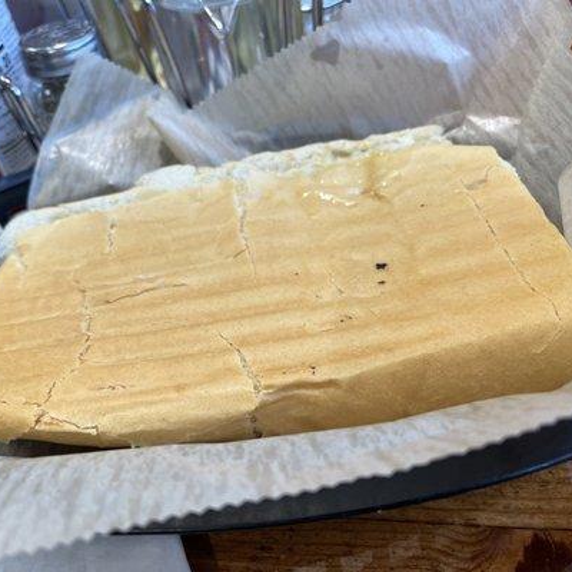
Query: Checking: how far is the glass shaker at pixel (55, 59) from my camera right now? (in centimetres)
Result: 57.2 centimetres
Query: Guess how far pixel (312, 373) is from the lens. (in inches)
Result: 17.2 inches
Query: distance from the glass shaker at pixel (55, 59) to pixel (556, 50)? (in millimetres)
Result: 261 millimetres
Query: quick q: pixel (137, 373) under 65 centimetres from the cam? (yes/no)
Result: yes
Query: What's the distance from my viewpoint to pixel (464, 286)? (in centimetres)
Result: 44.8 centimetres
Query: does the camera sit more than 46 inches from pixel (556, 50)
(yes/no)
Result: no
